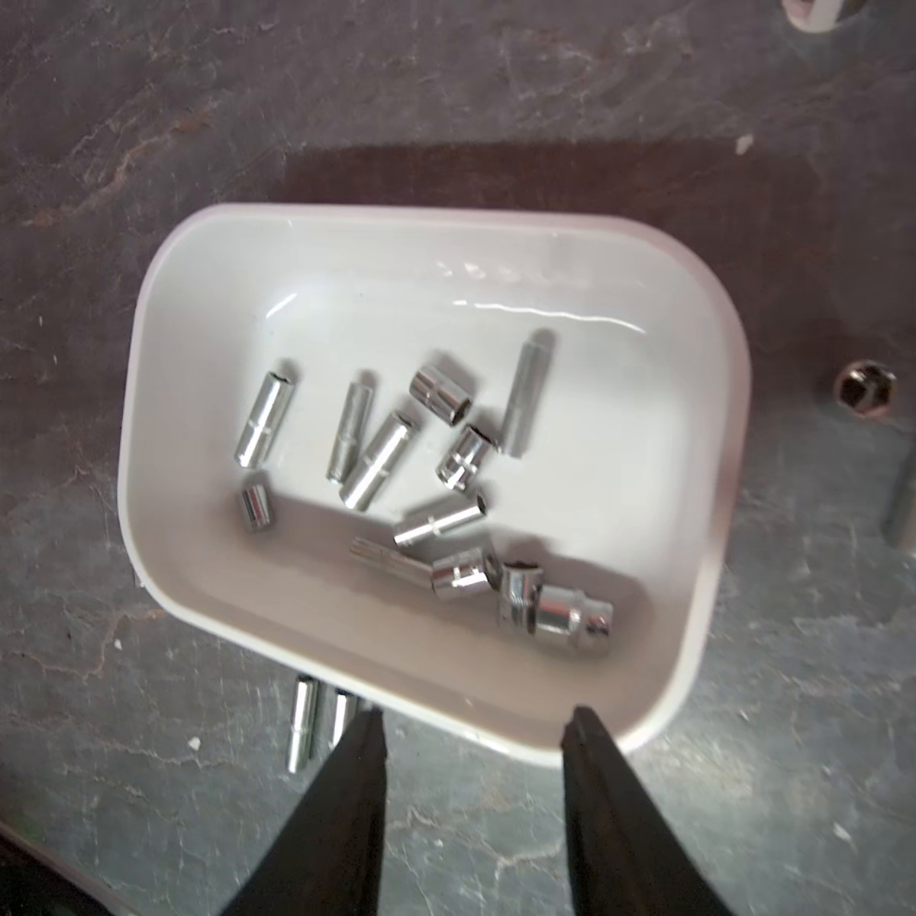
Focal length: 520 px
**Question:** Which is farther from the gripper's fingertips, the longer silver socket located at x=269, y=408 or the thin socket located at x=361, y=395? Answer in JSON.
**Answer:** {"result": "longer silver socket"}

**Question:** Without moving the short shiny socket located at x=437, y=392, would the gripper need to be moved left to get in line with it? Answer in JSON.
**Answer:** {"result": true}

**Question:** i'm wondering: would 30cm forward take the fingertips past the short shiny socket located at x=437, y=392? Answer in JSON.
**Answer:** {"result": true}

